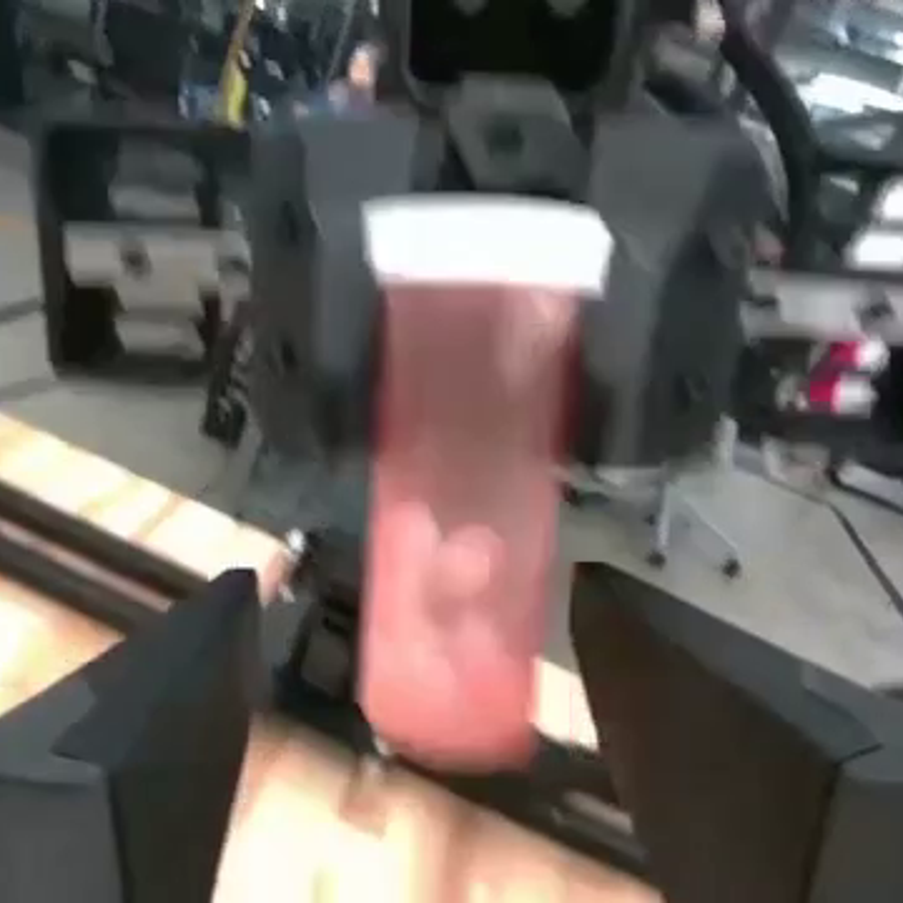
The bottle located at x=467, y=502 lies roughly 21 millimeters from the fingertips.
